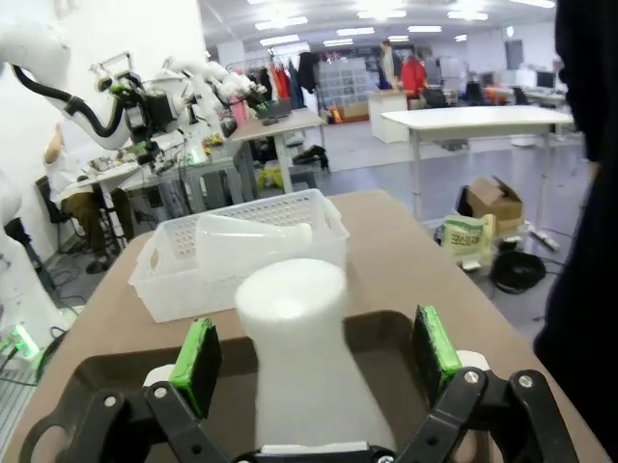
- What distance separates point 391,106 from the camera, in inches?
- 187.3 in
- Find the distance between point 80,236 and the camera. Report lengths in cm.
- 331.6 cm
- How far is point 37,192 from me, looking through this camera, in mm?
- 2702 mm
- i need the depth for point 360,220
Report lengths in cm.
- 64.6 cm
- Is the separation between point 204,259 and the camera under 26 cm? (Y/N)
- N
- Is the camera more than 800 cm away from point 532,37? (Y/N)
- N
